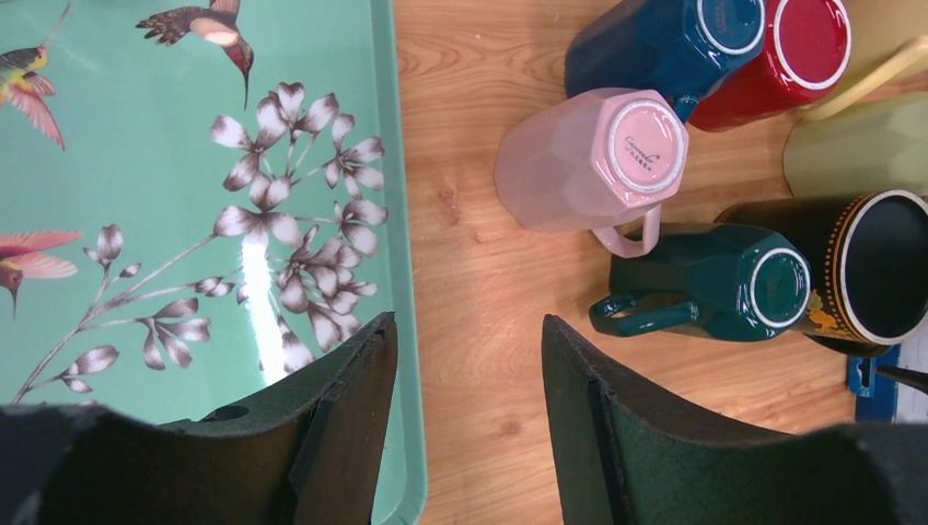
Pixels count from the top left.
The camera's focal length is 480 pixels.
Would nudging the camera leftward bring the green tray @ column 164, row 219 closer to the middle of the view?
yes
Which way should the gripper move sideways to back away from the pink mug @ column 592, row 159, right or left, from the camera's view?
left
